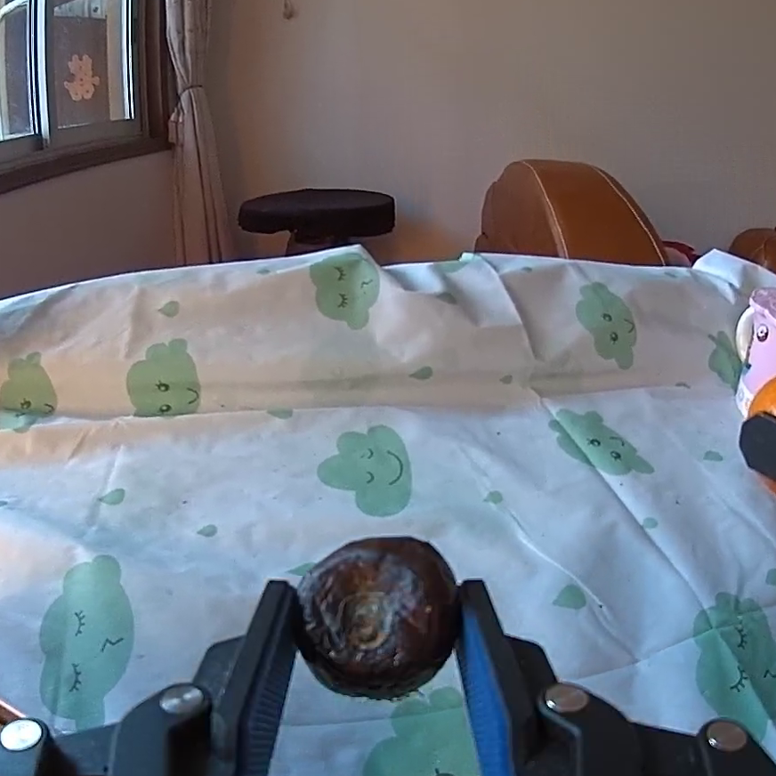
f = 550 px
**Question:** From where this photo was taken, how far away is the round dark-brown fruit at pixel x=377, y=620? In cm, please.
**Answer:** 10.6 cm from the camera.

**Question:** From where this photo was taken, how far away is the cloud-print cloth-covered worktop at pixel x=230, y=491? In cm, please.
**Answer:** 24.4 cm from the camera.

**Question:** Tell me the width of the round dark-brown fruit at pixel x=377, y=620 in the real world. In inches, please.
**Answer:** Something like 1.3 in.

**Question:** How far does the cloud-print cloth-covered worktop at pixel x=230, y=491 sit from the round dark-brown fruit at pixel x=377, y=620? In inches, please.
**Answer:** Roughly 6.1 in in a straight line.

